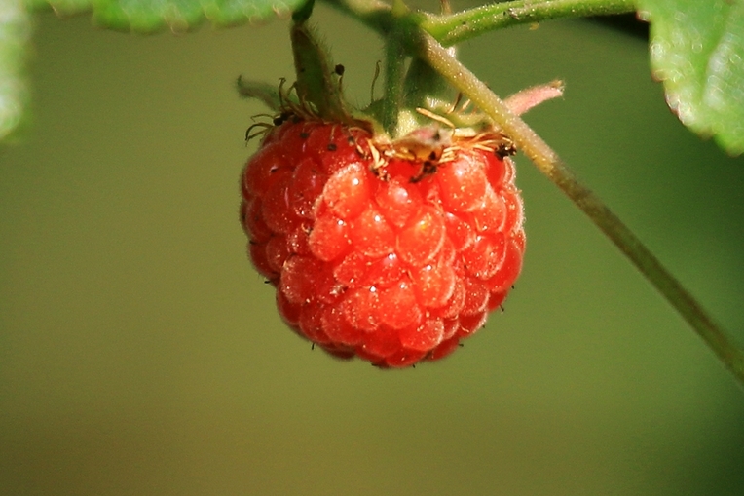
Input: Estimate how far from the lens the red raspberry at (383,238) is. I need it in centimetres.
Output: 7.3 centimetres
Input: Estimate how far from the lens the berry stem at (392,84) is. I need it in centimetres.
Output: 7.2 centimetres
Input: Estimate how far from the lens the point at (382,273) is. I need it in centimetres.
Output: 7.3 centimetres
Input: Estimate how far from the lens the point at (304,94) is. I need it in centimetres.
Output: 7.6 centimetres
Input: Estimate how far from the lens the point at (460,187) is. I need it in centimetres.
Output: 7.4 centimetres
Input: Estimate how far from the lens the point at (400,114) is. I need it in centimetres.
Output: 7.5 centimetres
